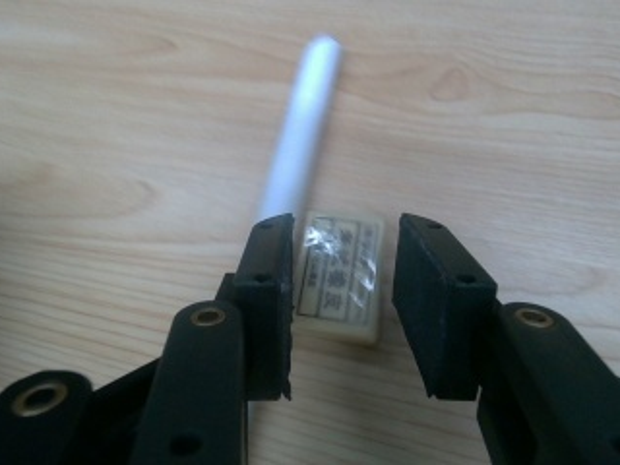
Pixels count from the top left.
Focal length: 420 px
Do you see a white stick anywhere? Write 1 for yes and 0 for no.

1

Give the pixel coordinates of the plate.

plate not found

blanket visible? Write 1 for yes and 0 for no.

0

